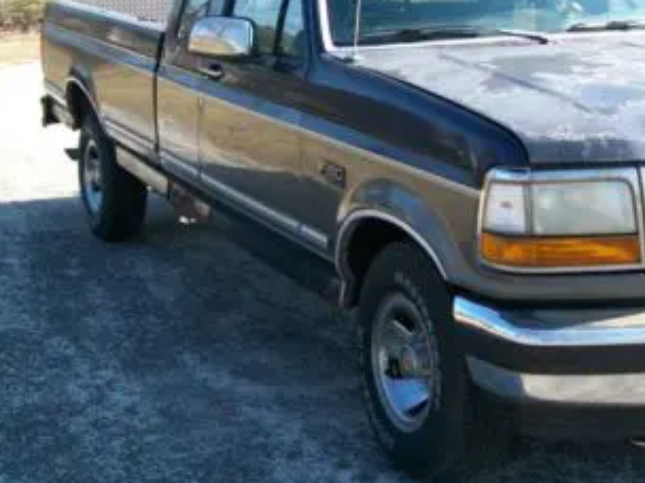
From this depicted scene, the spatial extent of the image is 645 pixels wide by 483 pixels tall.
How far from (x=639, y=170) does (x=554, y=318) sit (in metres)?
0.49

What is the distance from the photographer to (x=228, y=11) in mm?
5590

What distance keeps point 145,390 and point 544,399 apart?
216 cm

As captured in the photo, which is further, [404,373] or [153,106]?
[153,106]

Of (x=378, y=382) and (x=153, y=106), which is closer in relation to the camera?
(x=378, y=382)

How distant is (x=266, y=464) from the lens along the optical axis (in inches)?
174

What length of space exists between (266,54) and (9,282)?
2.55m

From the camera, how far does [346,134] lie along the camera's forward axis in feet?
14.1

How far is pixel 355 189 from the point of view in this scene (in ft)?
13.9

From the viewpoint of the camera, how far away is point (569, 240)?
3453 millimetres

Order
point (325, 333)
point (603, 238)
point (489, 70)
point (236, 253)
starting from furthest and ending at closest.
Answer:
point (236, 253), point (325, 333), point (489, 70), point (603, 238)

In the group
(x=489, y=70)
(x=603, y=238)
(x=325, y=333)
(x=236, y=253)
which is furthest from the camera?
(x=236, y=253)

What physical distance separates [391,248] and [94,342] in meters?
2.16

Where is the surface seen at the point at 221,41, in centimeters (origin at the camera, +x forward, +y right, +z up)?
(492, -41, 82)

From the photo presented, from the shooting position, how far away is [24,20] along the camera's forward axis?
2669 centimetres

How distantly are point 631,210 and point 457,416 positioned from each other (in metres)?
0.89

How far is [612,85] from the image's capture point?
389 cm

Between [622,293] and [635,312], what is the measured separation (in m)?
0.07

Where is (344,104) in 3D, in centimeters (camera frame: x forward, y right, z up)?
(432, 8, 49)

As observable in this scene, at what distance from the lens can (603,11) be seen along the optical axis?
16.3ft

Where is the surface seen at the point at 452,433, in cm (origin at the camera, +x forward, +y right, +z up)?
(390, 42, -61)

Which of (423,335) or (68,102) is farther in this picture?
(68,102)

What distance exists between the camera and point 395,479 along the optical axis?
4267 mm
